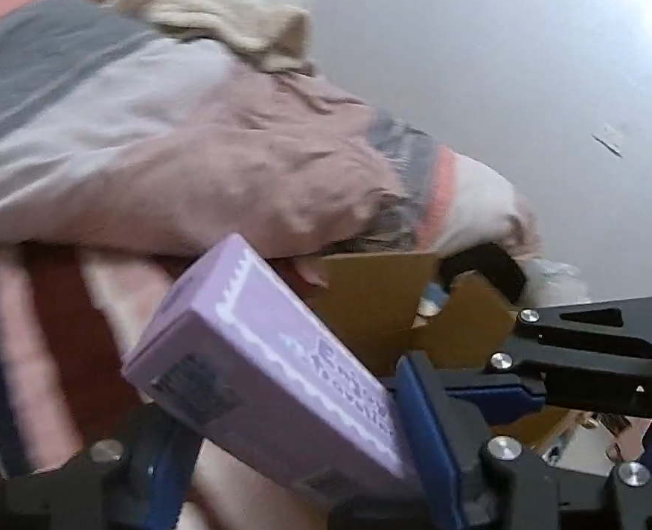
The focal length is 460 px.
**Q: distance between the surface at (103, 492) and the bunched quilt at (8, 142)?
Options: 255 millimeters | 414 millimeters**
414 millimeters

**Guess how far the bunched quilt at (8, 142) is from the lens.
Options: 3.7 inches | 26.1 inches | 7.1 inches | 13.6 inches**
13.6 inches

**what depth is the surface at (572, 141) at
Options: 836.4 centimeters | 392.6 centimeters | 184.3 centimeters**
184.3 centimeters

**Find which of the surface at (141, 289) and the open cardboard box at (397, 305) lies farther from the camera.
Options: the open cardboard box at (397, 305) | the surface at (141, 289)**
the surface at (141, 289)

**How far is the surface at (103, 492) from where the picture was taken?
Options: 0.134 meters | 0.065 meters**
0.065 meters

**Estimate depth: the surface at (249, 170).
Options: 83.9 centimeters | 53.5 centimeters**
53.5 centimeters

